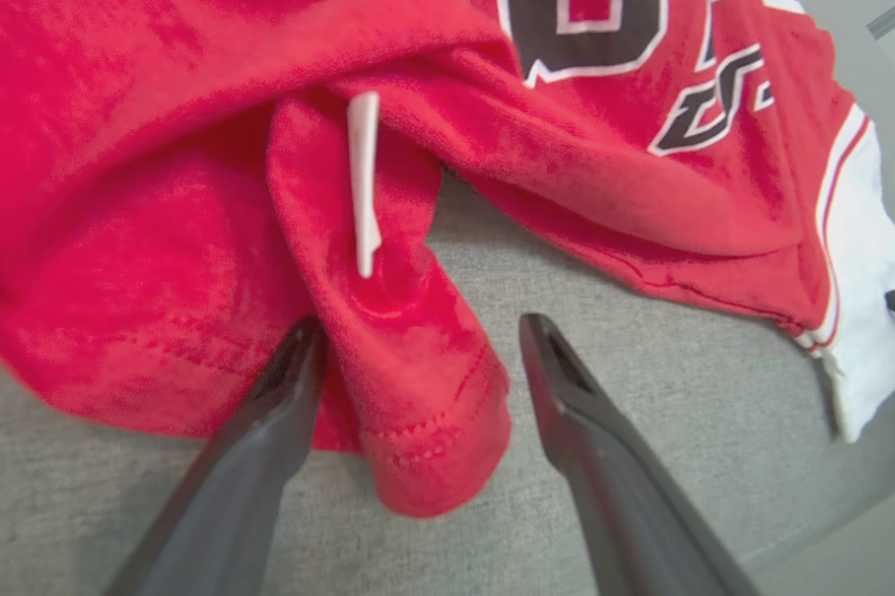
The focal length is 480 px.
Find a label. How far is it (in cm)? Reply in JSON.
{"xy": [364, 184], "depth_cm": 9.1}
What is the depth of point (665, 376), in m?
0.158
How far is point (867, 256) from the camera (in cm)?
22.7
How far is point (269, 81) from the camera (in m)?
0.081
